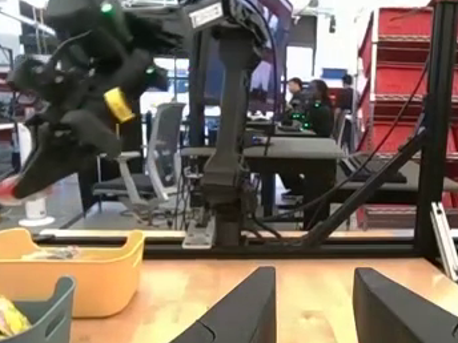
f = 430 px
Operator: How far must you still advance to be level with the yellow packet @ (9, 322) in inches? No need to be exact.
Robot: ~10 inches
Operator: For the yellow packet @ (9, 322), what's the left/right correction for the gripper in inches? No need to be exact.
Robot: 11 inches left
